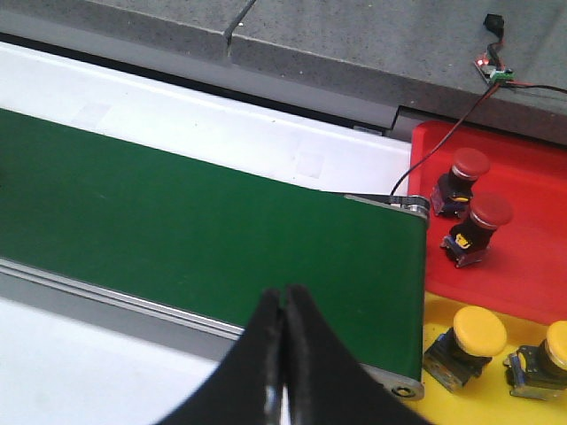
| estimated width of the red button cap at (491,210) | 3.6 cm |
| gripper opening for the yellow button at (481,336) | 3.5 cm |
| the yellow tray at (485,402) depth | 35.4 cm |
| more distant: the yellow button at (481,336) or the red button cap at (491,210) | the red button cap |
